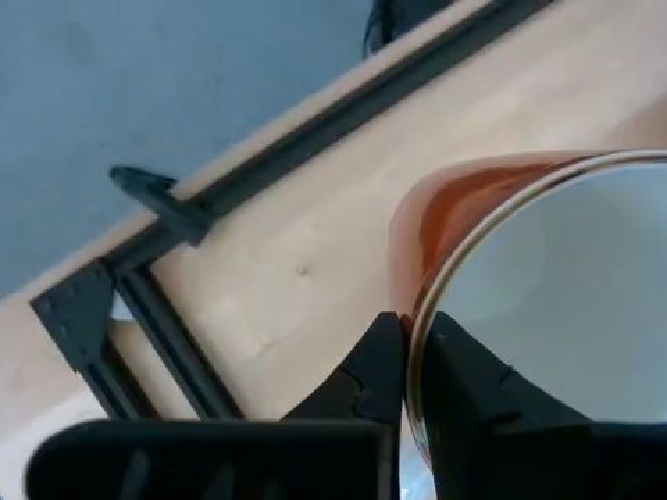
Along the viewing direction, how far away is pixel column 46, row 239? A rough figure will do. Say it as you would aloud.
forty-eight inches

Guess how far pixel column 282, row 96 is from the lens. A rough figure will do. Say it as you would aloud.
forty-five inches

nearer the camera? pixel column 246, row 240 or pixel column 545, row 399
pixel column 545, row 399

Quick one: pixel column 79, row 97 or pixel column 163, row 345, which is farther out from the camera?
pixel column 79, row 97

Depth estimate for pixel column 188, row 240, please. A rough figure will do. Say it as you would aloud.
twelve inches

